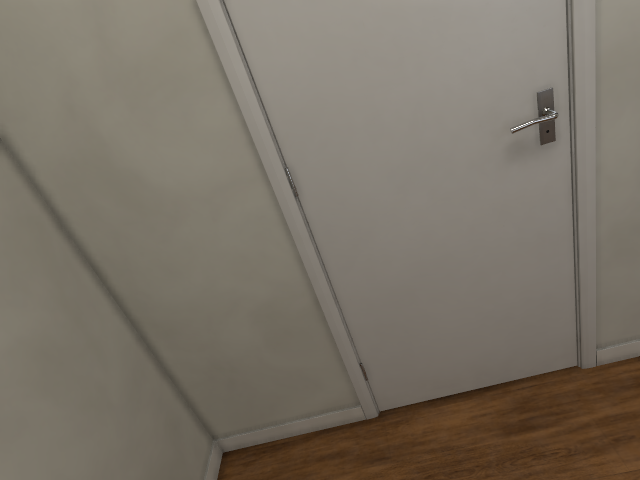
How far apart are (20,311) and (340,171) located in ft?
2.963

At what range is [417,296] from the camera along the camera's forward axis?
137.2 centimetres

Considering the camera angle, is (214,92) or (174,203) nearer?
(214,92)

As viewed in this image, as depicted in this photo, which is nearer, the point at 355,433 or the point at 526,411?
the point at 526,411

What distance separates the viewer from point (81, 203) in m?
1.187

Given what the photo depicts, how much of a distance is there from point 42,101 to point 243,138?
1.722 ft

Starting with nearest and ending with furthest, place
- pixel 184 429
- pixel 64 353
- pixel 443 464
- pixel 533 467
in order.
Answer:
1. pixel 64 353
2. pixel 533 467
3. pixel 443 464
4. pixel 184 429

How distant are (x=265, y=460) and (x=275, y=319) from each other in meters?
0.657

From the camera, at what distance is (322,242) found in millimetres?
1267

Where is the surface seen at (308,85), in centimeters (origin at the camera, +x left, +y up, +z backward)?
(3.0, 40.3, -104.8)

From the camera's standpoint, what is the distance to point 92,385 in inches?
45.52

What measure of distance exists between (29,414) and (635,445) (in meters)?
1.715

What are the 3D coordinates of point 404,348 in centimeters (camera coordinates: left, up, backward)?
(-31.2, -40.0, -148.2)

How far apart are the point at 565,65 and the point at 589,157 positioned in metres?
0.271

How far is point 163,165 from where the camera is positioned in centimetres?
113.7

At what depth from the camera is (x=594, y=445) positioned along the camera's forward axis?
50.91 inches

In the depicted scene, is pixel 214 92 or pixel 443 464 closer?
pixel 214 92

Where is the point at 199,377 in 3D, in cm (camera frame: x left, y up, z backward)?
(45.8, -52.3, -152.8)

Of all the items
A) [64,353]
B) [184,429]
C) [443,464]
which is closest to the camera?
[64,353]

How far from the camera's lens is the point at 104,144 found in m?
1.107

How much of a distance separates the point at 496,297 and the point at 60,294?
4.472 feet

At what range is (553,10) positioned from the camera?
0.977 metres

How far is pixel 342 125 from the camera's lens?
1.097m
